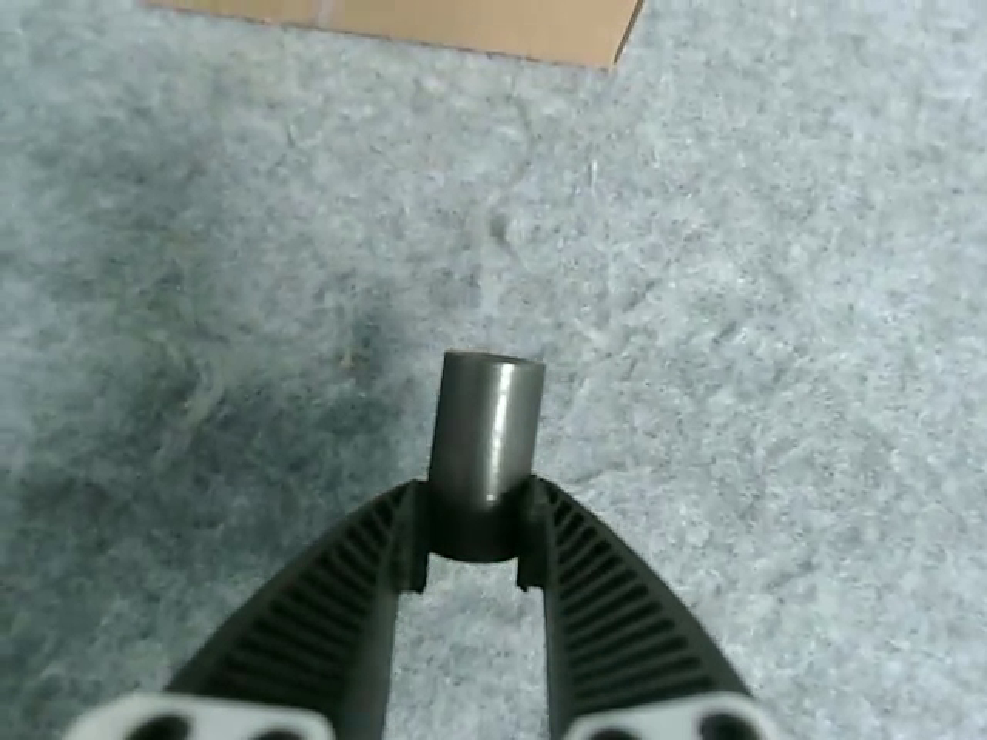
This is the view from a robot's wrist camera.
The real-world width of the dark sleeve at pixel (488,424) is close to 19 mm.
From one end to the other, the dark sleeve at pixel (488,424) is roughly 37 mm.
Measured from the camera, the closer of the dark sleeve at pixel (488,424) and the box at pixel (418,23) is the dark sleeve.
